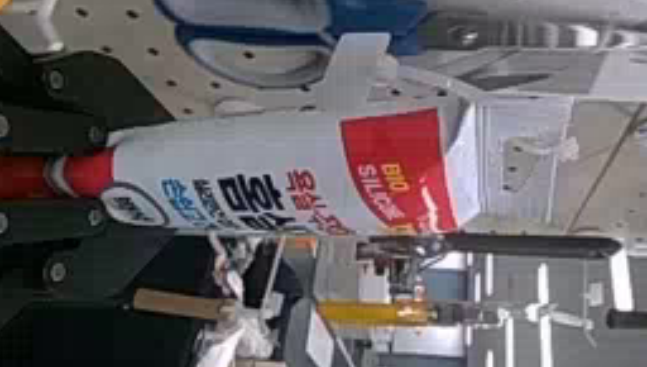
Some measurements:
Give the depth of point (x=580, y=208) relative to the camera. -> ~44.1 cm.
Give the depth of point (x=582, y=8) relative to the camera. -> ~16.2 cm.
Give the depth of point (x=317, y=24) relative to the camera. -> ~17.9 cm.
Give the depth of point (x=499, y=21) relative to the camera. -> ~17.3 cm.
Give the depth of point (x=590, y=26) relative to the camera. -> ~16.6 cm.
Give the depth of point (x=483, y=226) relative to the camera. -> ~49.1 cm.
